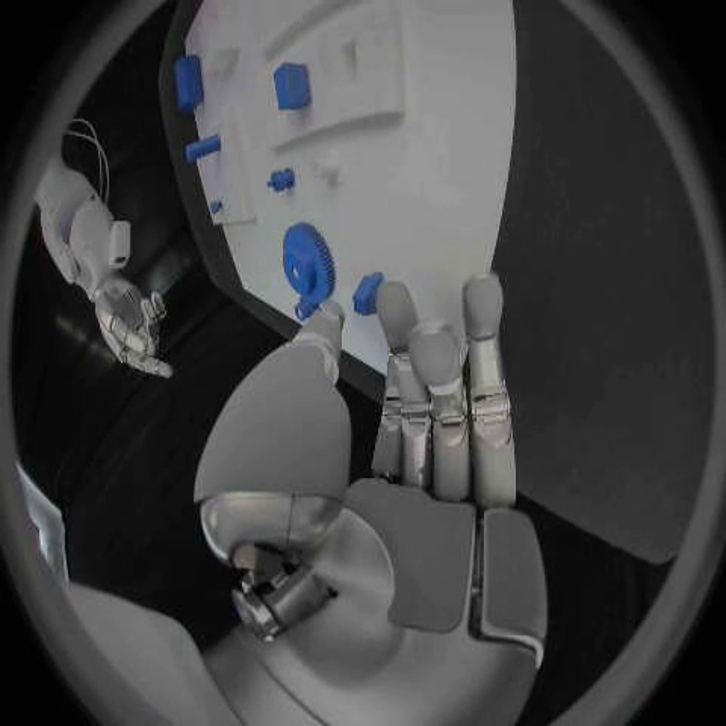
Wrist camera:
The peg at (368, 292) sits 12.7 cm from the camera.
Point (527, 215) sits 6.9 cm from the camera.
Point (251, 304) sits 33.5 cm from the camera.
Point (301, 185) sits 12.8 cm from the camera.
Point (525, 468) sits 14.8 cm from the camera.
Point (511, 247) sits 8.2 cm from the camera.
